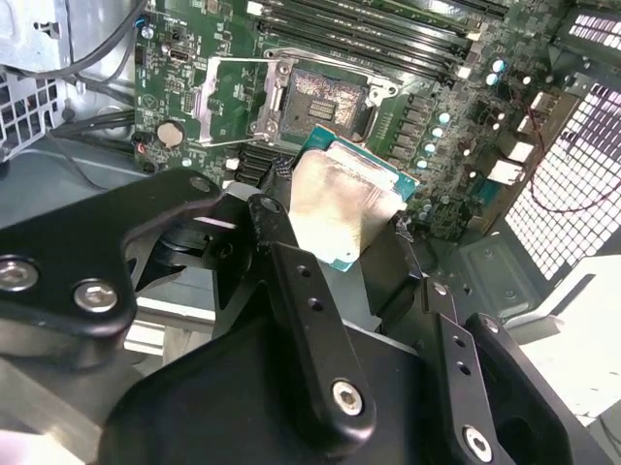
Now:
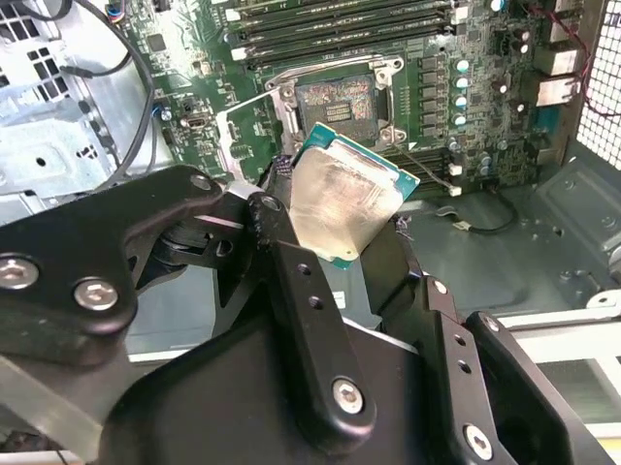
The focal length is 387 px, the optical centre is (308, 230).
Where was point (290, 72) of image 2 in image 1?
[294, 50]
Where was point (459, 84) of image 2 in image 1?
[434, 132]
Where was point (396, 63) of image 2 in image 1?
[391, 89]
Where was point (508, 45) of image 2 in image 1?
[486, 117]
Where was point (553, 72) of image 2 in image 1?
[510, 156]
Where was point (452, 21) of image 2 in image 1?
[452, 76]
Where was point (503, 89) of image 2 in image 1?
[466, 152]
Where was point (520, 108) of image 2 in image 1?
[472, 174]
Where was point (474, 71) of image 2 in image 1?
[450, 127]
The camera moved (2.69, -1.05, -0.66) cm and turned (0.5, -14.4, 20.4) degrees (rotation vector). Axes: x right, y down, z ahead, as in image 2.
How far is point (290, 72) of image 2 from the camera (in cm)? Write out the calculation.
Match in image 1: (294, 50)
Lens distortion: small
Corrected for the turn = (294, 50) rotated by (-0.5, 14.4, -20.4) degrees = (328, 53)
Shift in x = 328 - 290 = 38 px
Pixels from centre = 328 - 308 = 20 px
Depth = (focal length × move right - pixels from centre × move ahead) / shift = (387 × 2.69 - 20 × (-0.66)) / 38 = (1041.03 - (-13.2)) / 38 = 1054.23 / 38 = 27.7 cm
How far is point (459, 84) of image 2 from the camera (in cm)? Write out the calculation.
Match in image 1: (434, 132)
Lens distortion: small
Corrected for the turn = (434, 132) rotated by (-0.5, 14.4, -20.4) degrees = (502, 65)
Shift in x = 502 - 459 = 43 px
Pixels from centre = 502 - 308 = 194 px
Depth = (focal length × move right - pixels from centre × move ahead) / shift = (387 × 2.69 - 194 × (-0.66)) / 43 = (1041.03 - (-128.04)) / 43 = 1169.07 / 43 = 27.2 cm
